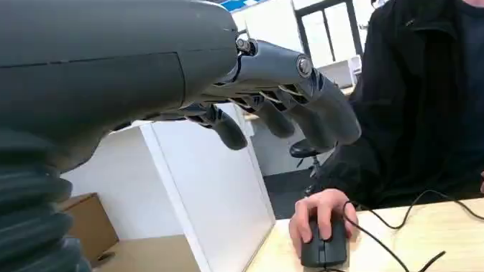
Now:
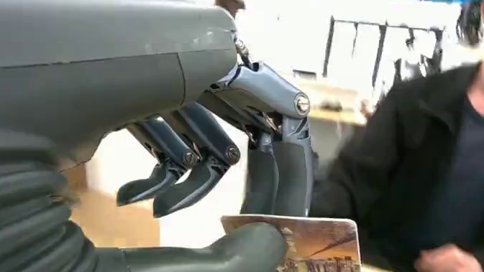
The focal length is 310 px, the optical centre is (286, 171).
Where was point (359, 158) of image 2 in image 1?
[369, 107]
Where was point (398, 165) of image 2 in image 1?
[411, 98]
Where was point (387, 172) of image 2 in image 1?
[403, 109]
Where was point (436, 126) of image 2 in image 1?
[434, 40]
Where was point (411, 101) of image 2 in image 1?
[396, 23]
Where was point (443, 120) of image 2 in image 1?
[439, 30]
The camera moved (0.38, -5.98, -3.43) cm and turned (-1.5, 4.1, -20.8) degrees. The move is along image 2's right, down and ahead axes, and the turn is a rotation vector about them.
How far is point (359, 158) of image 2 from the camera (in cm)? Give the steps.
Same point in image 1: (369, 107)
Lens distortion: small
With the camera's turn undone = (369, 107) rotated by (1.5, -4.1, 20.8) degrees = (365, 129)
Disparity in y = 129 - 158 = -29 px
Pixels from centre = 129 - 171 = -42 px
Depth = (focal length * move down - pixels from centre * move ahead) / disparity = (310 * (-5.98) - (-42) * (-3.43)) / (-29) = (-1853.8 - 144.06) / (-29) = -1997.86 / (-29) = 68.9 cm
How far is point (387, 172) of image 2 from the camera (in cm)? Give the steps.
Same point in image 1: (403, 109)
Lens distortion: small
With the camera's turn undone = (403, 109) rotated by (1.5, -4.1, 20.8) degrees = (394, 143)
Disparity in y = 143 - 172 = -29 px
Pixels from centre = 143 - 171 = -28 px
Depth = (focal length * move down - pixels from centre * move ahead) / disparity = (310 * (-5.98) - (-28) * (-3.43)) / (-29) = (-1853.8 - 96.04) / (-29) = -1949.84 / (-29) = 67.2 cm
